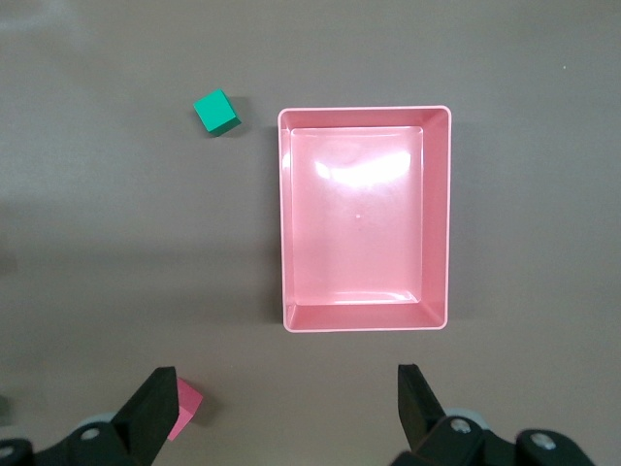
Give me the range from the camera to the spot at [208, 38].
0.601 m.
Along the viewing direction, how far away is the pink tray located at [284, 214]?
0.586 m.
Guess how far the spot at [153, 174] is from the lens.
0.627 m.
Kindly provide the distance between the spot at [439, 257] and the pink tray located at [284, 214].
0.245 m.
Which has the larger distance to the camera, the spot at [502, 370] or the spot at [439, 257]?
The spot at [502, 370].
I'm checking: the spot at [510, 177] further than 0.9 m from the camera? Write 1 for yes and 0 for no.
0
